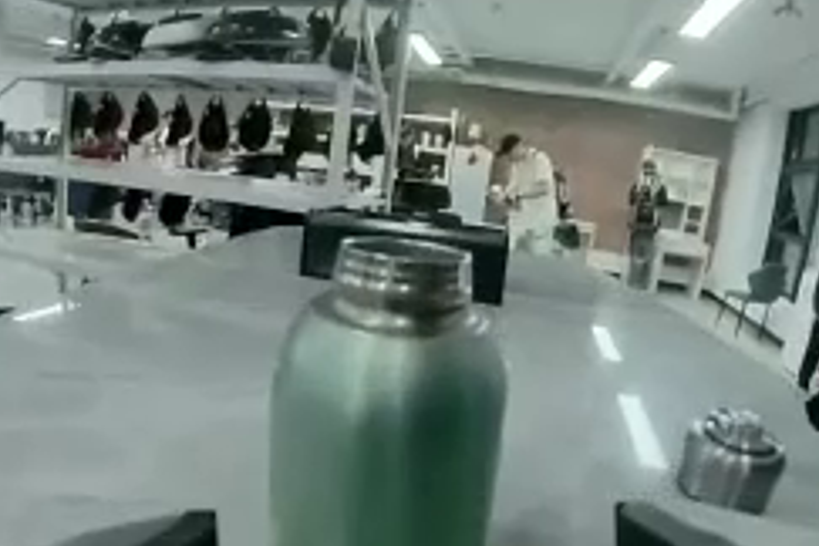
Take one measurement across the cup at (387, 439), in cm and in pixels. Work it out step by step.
Physical size: about 6.9 cm
Endpoints: (271, 439), (500, 439)
Apparent size = 500 - 271 = 229 px
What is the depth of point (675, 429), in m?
0.31
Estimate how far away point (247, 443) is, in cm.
25.0
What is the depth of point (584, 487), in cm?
24.1
